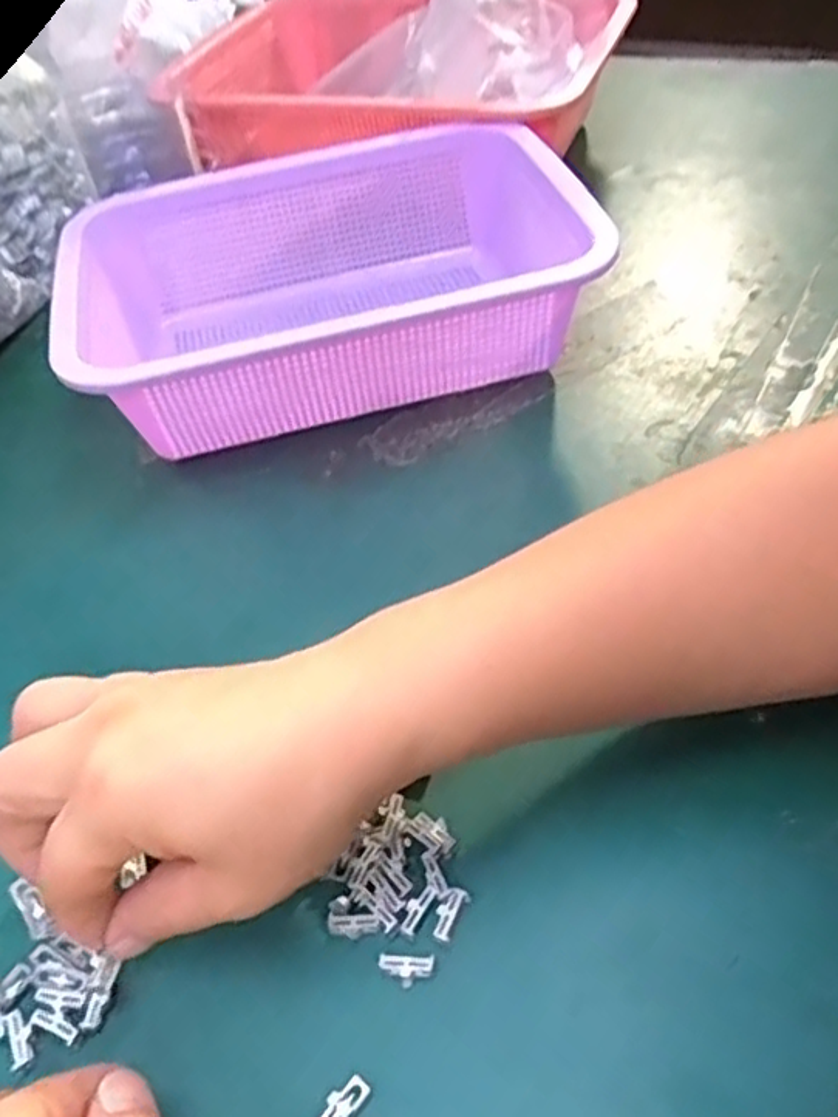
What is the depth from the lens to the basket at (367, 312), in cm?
47.3
